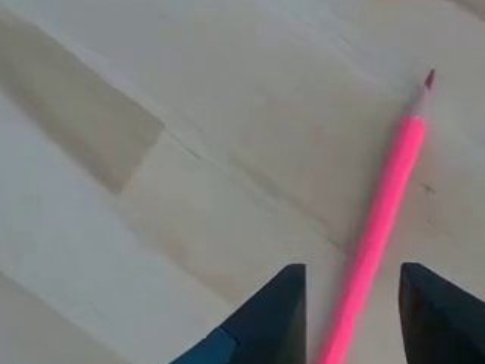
Input: How much do the fingers need to go left or right to get in line with the pink pencil?
Output: Right 21mm.
